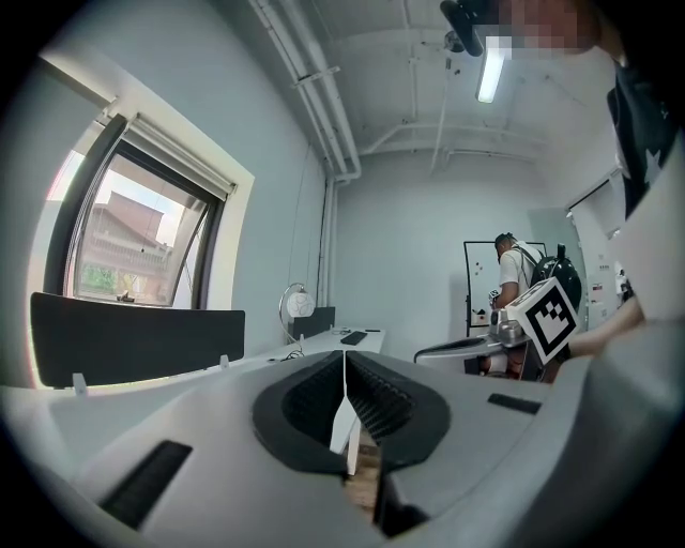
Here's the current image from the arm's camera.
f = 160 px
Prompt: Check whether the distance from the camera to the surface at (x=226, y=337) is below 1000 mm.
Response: Yes.

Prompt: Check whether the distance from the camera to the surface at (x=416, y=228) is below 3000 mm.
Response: Yes.

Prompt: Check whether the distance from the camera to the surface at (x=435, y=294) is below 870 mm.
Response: No.

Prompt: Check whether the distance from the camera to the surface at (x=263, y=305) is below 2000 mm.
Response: Yes.

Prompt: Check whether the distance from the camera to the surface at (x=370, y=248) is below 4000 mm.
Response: Yes.

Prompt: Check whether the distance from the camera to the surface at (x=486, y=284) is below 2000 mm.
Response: Yes.

